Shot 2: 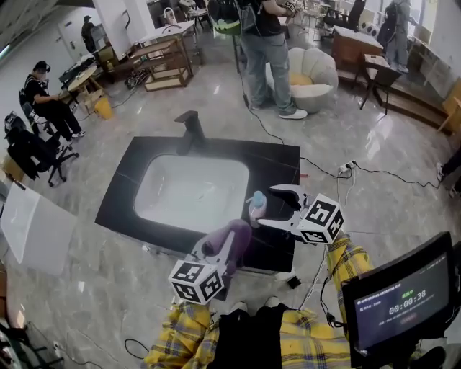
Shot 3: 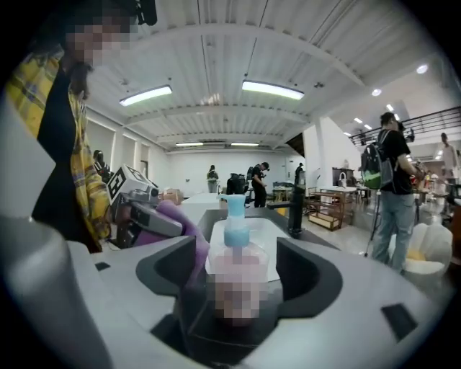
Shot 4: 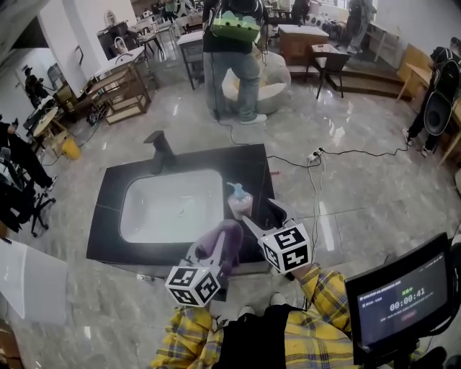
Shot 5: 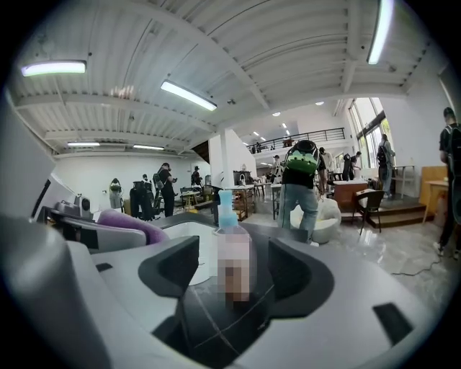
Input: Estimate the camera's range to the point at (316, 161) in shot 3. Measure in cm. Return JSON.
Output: {"result_cm": 311}
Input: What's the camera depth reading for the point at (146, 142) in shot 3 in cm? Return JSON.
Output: {"result_cm": 375}
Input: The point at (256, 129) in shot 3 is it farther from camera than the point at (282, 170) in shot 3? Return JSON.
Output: {"result": false}
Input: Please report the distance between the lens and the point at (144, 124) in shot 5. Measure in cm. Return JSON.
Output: {"result_cm": 254}
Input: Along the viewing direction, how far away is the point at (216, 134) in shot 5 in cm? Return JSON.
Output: {"result_cm": 360}
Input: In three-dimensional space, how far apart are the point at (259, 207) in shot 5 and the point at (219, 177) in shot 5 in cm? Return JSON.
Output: {"result_cm": 205}
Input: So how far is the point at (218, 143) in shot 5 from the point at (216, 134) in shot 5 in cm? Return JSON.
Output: {"result_cm": 62}
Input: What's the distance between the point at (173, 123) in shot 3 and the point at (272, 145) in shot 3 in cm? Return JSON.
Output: {"result_cm": 413}
